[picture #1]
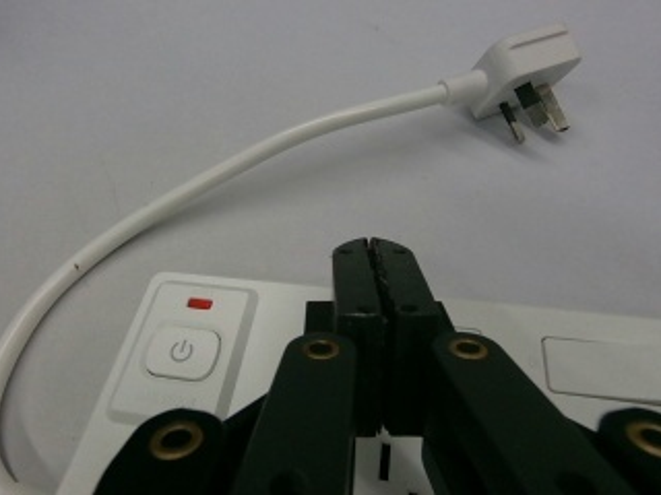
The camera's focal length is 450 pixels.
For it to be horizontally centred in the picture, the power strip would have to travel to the right.
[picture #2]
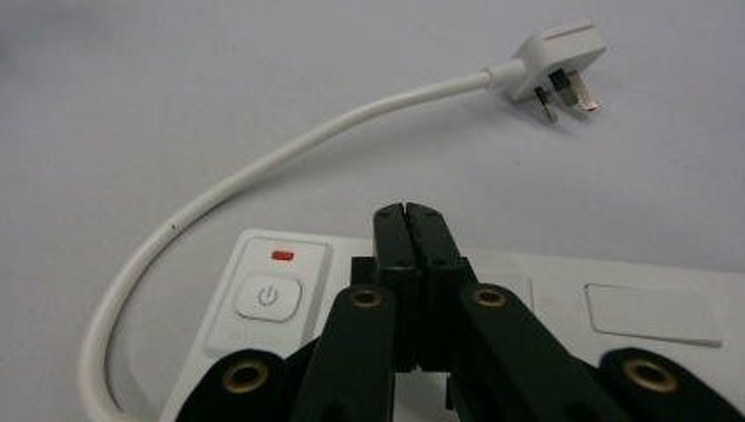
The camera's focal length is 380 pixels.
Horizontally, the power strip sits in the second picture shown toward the right.
